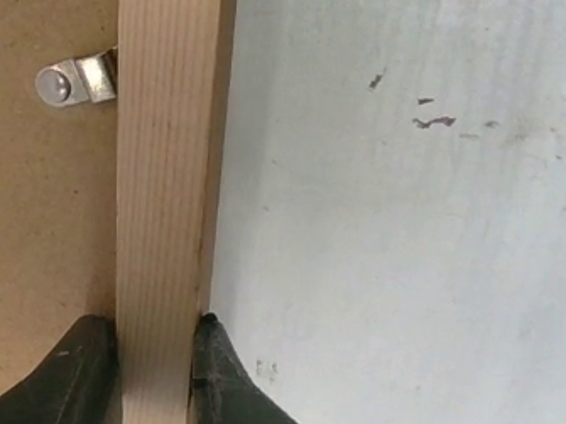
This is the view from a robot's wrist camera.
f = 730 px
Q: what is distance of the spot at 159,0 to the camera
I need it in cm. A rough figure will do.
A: 12cm
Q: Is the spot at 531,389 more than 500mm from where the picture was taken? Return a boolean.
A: false
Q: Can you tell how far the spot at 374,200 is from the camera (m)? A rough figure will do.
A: 0.18m
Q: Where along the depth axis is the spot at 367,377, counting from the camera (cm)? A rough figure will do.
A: 21cm
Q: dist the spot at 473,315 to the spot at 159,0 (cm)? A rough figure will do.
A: 12cm
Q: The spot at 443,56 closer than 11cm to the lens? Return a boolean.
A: false
